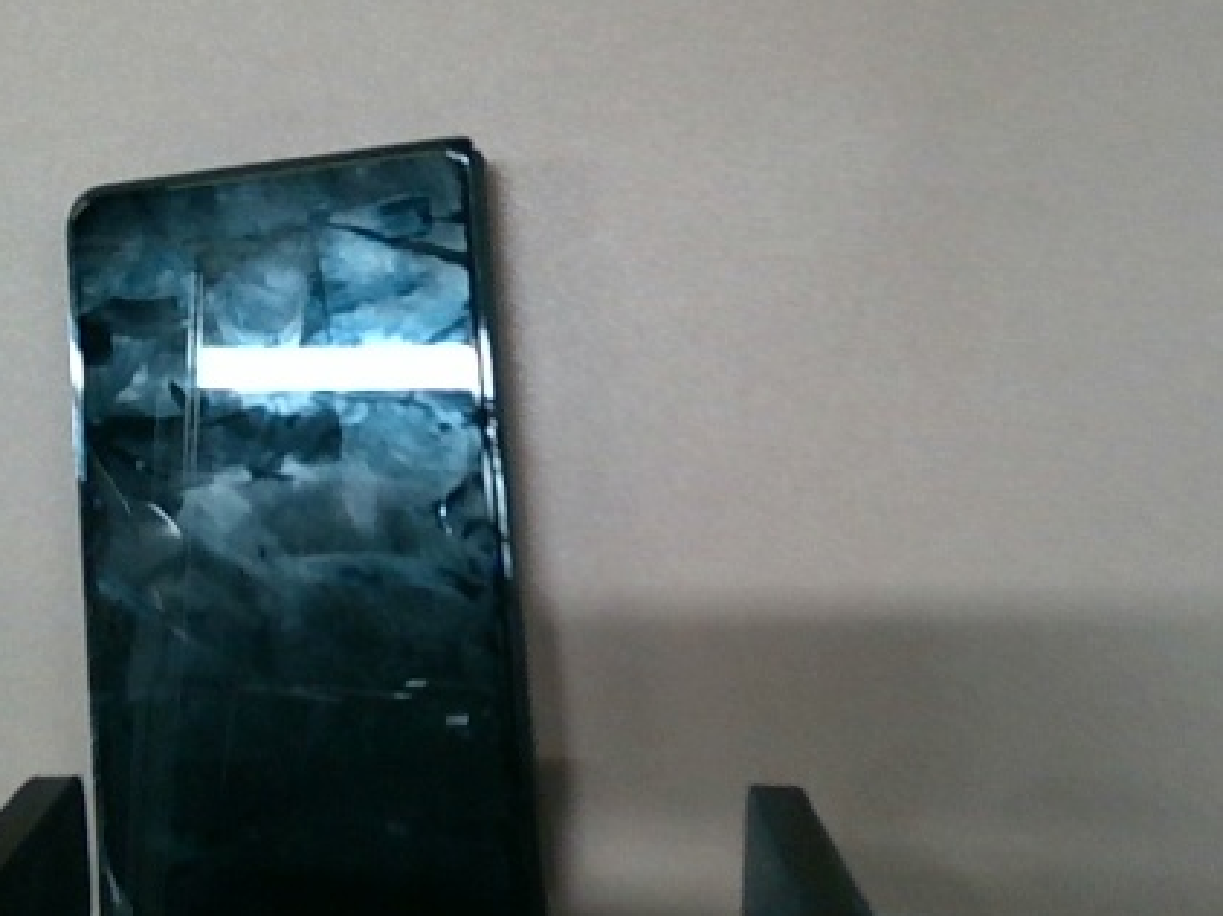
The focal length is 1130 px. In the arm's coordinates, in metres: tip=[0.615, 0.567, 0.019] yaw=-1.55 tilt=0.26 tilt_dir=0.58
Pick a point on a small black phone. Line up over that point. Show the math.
Small black phone: at (314, 798)
Going straight down, the gripper lands at: (443, 790)
Gap right in the image ≈ -0.022 m
Gap up in the image ≈ -0.003 m
Image right, in the arm's axes = (cos(yaw), sin(yaw)) = (cos(-1.55), sin(-1.55)) = (0.021, -1.000)
Image up, in the arm's axes = (-sin(yaw), cos(yaw)) = (1.000, 0.021)
Move = gap right × image right + gap up × image up = -0.022 × (0.021, -1.000) + (-0.003) × (1.000, 0.021) = (-0.003, 0.022) m
Target = tip + move = (0.615, 0.567) + (-0.003, 0.022) = (0.612, 0.589) m
Distance to move = √((-0.003)² + 0.022²) = 0.022 m
Already lined up (within 0.02 m)? 0.022 ≥ 0.02, so no
